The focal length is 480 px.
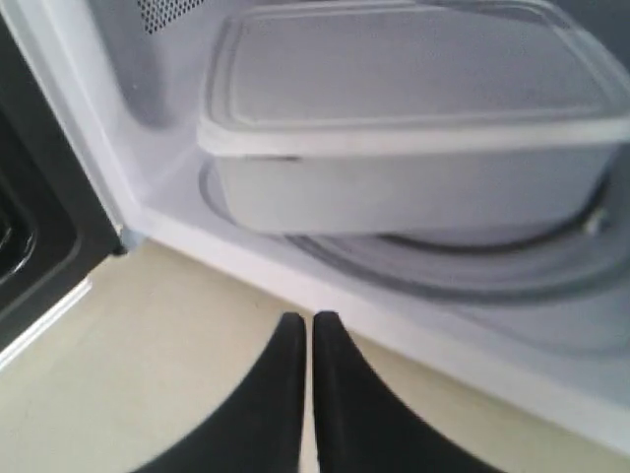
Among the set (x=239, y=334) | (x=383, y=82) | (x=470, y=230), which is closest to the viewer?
(x=383, y=82)

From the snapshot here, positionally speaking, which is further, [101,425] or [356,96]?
[101,425]

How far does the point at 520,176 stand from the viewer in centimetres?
19.9

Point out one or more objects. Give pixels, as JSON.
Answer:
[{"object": "glass turntable", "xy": [512, 271]}]

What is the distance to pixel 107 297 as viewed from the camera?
294mm

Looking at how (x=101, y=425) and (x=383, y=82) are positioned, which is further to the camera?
(x=101, y=425)

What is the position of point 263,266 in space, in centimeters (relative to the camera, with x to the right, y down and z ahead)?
(-2.5, 2.5, 24.4)

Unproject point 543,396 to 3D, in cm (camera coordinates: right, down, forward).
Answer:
(9.1, 7.1, 19.3)

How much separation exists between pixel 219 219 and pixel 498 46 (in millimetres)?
160

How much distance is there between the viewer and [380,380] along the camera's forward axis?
8.5cm

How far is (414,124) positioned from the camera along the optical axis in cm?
18.1

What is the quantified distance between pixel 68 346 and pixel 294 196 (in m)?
0.17

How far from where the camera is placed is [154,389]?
251 millimetres

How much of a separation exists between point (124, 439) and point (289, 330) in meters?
0.18

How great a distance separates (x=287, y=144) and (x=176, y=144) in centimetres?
12.7

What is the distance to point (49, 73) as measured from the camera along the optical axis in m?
0.21

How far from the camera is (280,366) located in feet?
0.29

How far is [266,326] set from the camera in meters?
0.27
